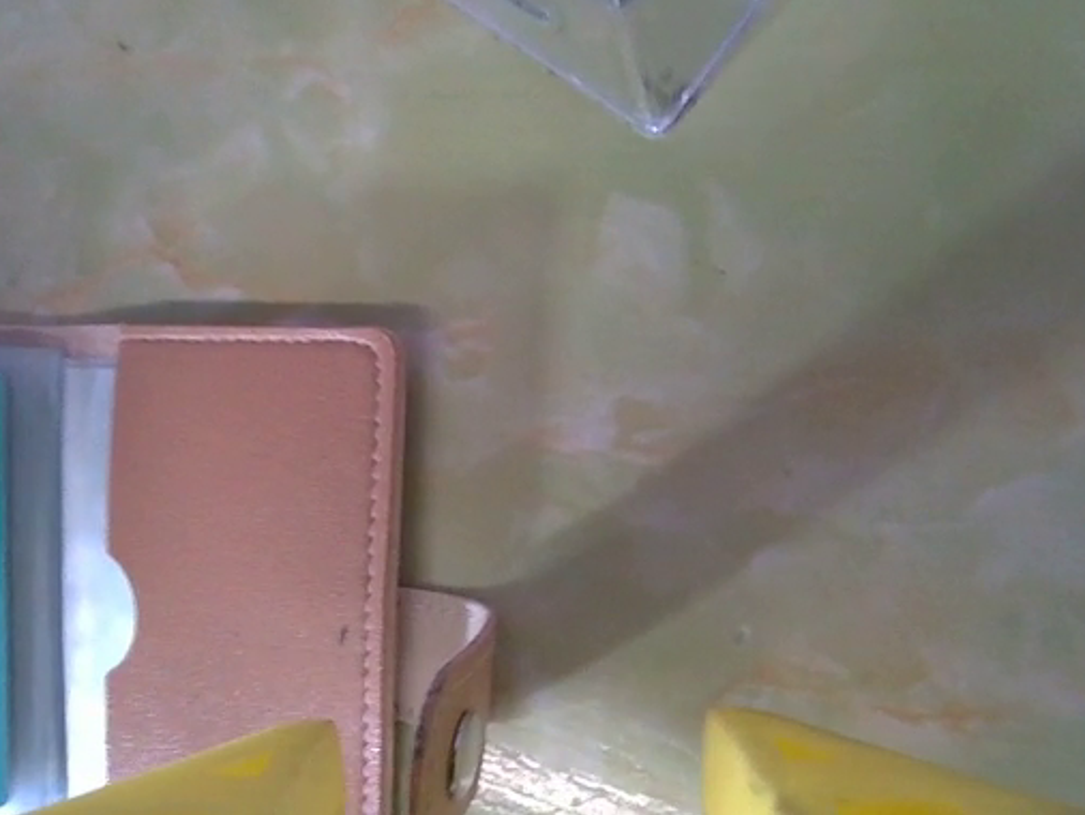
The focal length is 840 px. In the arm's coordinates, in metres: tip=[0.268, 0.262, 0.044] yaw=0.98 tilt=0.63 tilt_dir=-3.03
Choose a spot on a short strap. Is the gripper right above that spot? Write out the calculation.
Short strap: pixel (449, 736)
Where the gripper would land: (614, 679)
Gap right in the image ~ -0.020 m
Gap up in the image ~ -0.008 m
Image right, in the arm's axes = (cos(yaw), sin(yaw)) = (cos(0.98), sin(0.98)) = (0.557, 0.830)
Image up, in the arm's axes = (-sin(yaw), cos(yaw)) = (-0.830, 0.557)
Move = gap right * image right + gap up * image up = -0.020 * (0.557, 0.830) + (-0.008) * (-0.830, 0.557) = (-0.005, -0.021) m
Goal = tip + move = (0.268, 0.262) + (-0.005, -0.021) = (0.263, 0.241) m
Distance to move = sqrt((-0.005)**2 + (-0.021)**2) = 0.022 m
Lined up (within 0.02 m)? 0.022 >= 0.02, so no
